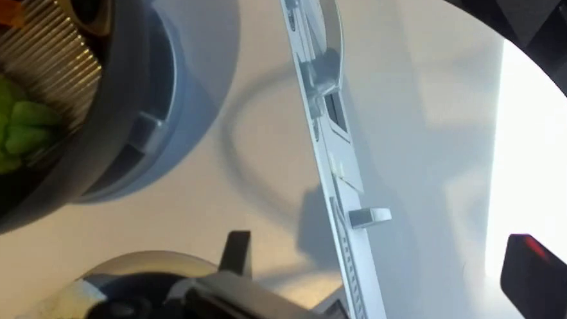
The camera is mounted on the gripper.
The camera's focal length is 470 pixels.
- The worktop @ <269, 155> — depth? (in inches) Return JSON.
- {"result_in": 9.7}
- The surface at <201, 246> — depth? (in inches) Return JSON.
- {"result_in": 9.8}
- The surface at <190, 153> — depth? (in inches) Return JSON.
- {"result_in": 10.1}
- The surface at <290, 190> — depth? (in inches) Return JSON.
- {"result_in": 9.5}
